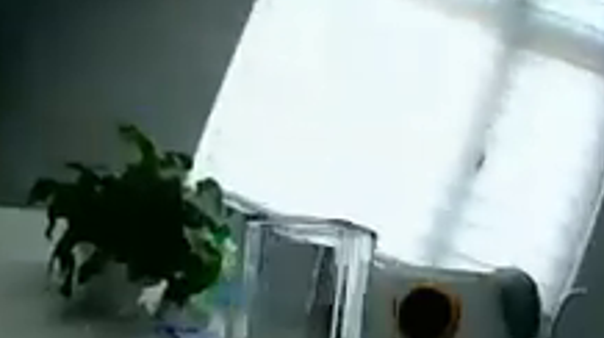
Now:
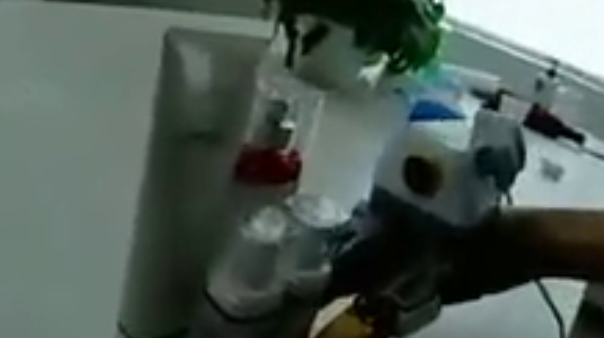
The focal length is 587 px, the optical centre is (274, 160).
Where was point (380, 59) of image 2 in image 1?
[160, 284]
